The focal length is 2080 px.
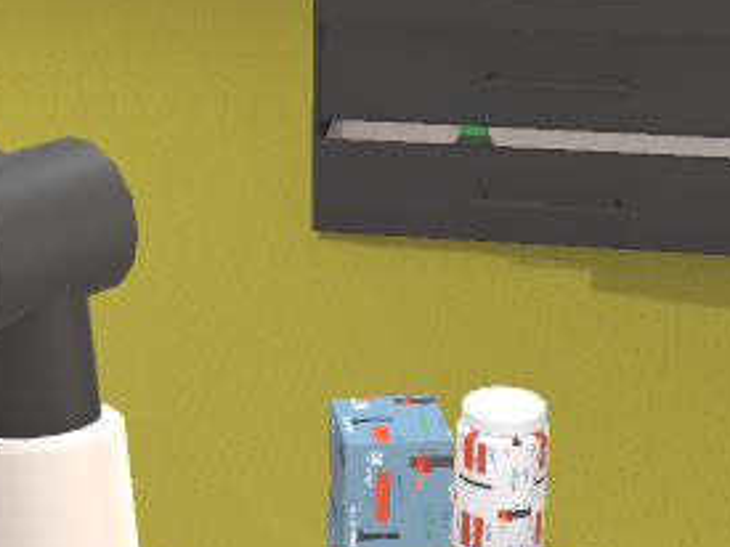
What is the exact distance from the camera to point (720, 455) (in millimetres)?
1764

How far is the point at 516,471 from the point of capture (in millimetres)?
1538

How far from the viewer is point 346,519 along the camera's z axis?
1281 millimetres

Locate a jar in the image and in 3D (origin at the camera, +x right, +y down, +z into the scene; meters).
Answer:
[500,476], at (0.099, 0.149, 1.538)

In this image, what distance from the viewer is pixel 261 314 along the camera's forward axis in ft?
6.689

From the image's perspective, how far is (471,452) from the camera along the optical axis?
1.543 meters

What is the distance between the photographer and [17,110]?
2.693 metres

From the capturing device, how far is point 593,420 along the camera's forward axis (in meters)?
1.823

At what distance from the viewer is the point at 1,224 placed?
2.314 ft
